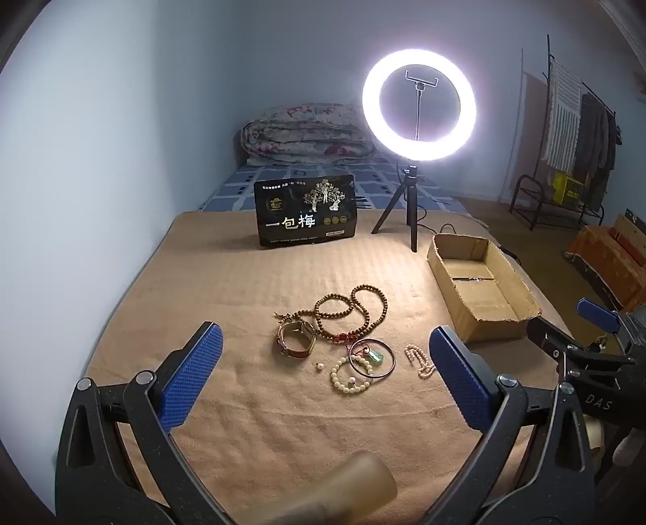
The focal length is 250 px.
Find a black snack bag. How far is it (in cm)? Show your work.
Location: (294, 210)
Opposite edges: (256, 215), (356, 205)
Size in the image = √((356 − 256)² + (215 − 205)²) = 100 px
True size ≈ 23.8 cm
Distance from the camera = focal length × true size ÷ size in the image = 250 × 23.8 ÷ 100 = 59.5 cm
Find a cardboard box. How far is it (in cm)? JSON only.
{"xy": [489, 301], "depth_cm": 42.3}
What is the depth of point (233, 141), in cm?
114.5
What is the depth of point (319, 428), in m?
0.253
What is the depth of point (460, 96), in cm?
41.1
